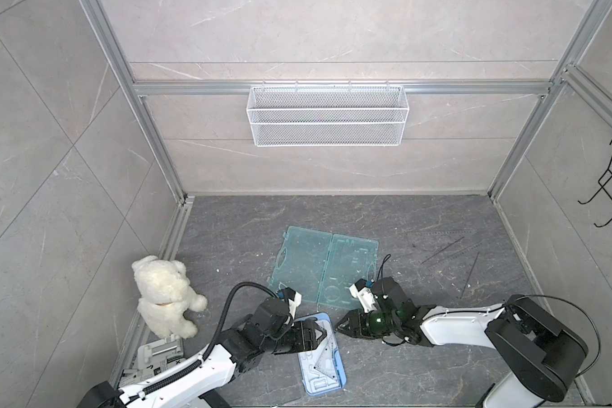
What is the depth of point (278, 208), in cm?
119.1
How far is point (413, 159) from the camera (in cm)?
115.8
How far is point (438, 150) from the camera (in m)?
1.120
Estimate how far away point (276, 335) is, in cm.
67.3
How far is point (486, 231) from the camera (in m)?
1.130
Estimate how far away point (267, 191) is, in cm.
127.4
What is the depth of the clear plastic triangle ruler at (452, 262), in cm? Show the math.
Opposite edges: (433, 255), (472, 270)
Real size ≈ 12.6 cm
Apparent size = √((472 − 433)² + (270 − 255)²) = 42 px
Focal length ≈ 330 px
Depth = focal length × real size ÷ apparent size = 330 × 12.6 ÷ 42 = 99.0 cm
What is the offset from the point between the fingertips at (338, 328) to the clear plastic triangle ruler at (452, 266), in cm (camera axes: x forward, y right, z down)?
16.8, 36.9, -14.4
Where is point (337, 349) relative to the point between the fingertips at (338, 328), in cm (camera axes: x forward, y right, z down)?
-1.7, -0.4, 4.8
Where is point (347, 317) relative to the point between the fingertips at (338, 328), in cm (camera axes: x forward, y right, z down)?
-4.4, 1.9, -4.3
